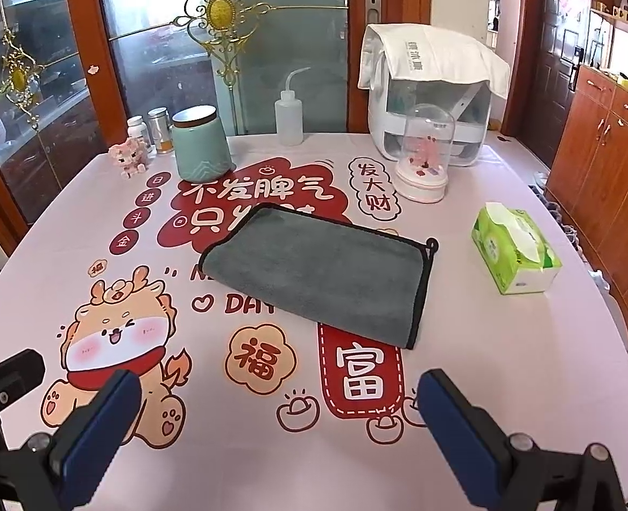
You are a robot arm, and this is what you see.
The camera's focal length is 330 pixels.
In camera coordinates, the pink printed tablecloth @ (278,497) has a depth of 0.252 meters.
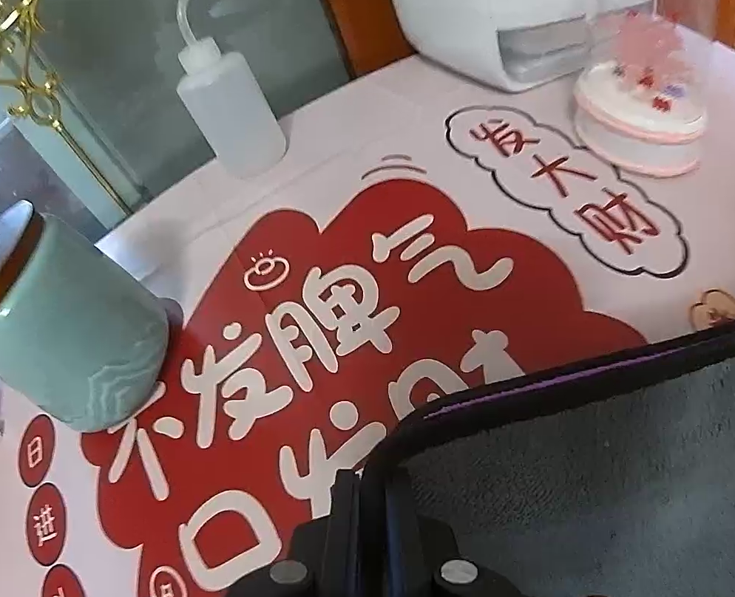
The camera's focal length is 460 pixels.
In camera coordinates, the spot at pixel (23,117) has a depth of 0.329 meters.
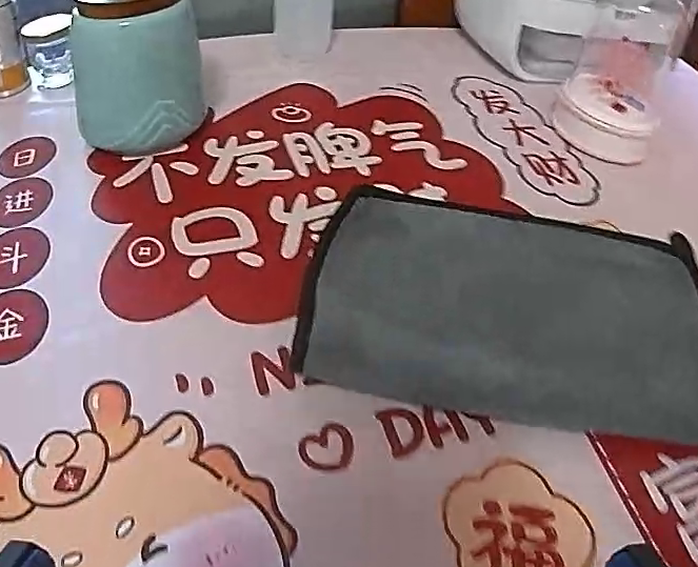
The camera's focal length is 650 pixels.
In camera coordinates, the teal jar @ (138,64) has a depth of 0.465 meters.
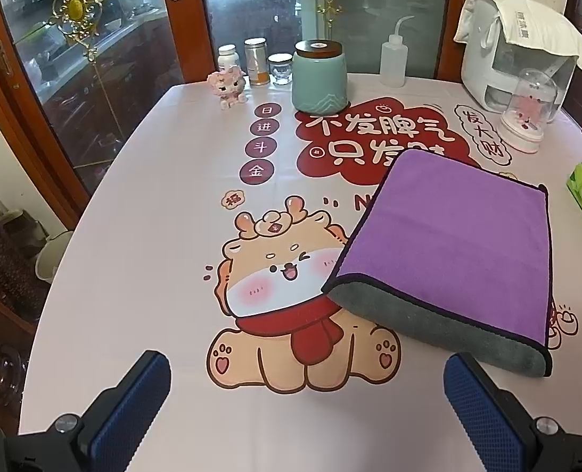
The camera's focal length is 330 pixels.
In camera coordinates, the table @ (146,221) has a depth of 0.478 meters.
